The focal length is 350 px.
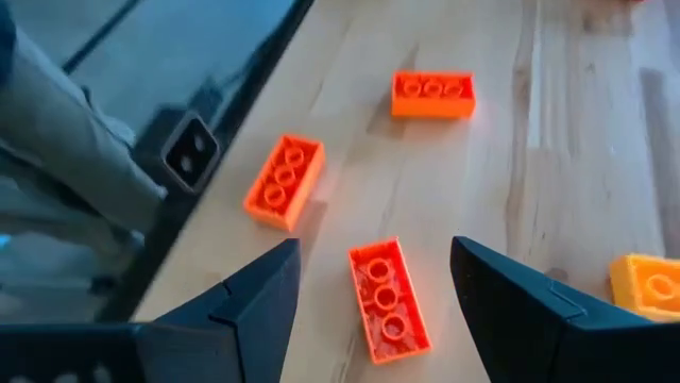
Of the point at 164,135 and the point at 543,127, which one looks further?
the point at 543,127

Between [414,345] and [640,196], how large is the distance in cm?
19.7

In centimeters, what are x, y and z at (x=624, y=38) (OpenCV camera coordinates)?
(26.4, -14.6, 32.4)

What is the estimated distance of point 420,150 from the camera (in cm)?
26.9

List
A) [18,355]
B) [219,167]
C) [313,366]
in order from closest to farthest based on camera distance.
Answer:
[18,355] < [313,366] < [219,167]

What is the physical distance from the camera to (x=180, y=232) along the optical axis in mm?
242

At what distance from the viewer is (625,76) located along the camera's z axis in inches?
11.82

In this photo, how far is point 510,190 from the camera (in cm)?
24.8

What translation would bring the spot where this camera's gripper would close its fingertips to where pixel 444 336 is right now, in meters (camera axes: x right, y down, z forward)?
(0.048, 0.066, 0.094)

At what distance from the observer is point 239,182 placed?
0.261 m

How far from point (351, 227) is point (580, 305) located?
0.181 metres

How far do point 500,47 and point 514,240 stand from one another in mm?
198

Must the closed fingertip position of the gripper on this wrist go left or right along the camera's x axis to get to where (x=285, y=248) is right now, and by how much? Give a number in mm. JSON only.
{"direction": "left", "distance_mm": 28}

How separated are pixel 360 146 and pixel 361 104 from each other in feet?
0.144

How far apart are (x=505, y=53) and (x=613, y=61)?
95 millimetres

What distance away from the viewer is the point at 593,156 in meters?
0.260

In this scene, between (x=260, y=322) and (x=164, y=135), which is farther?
(x=164, y=135)

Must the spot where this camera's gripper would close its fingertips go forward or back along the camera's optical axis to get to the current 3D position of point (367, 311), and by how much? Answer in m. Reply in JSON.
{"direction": "forward", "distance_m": 0.088}

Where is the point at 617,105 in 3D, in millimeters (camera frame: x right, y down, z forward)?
(226, -72, 284)

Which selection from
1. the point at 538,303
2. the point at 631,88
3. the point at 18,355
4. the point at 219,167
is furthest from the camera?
the point at 631,88

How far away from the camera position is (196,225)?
0.244 meters

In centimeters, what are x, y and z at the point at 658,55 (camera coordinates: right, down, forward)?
(28.4, -12.5, 31.1)

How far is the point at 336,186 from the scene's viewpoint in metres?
0.256

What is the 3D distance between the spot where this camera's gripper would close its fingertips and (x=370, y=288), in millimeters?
100

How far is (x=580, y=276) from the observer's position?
8.53 inches

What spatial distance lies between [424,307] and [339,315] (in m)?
0.052

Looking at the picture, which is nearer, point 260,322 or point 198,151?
point 260,322
